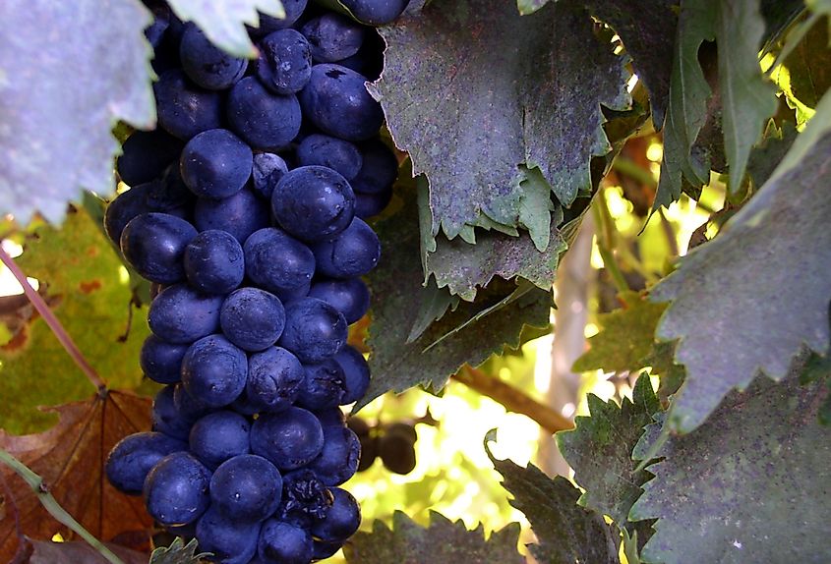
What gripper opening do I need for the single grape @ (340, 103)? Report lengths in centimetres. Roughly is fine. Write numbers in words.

two centimetres

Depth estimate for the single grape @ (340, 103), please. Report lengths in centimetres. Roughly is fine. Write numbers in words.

thirty-one centimetres

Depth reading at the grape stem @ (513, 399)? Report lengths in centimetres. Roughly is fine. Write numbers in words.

forty-eight centimetres

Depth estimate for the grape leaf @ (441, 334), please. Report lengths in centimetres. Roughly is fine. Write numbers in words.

thirty-five centimetres

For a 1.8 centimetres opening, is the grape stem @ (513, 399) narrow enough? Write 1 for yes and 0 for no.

1

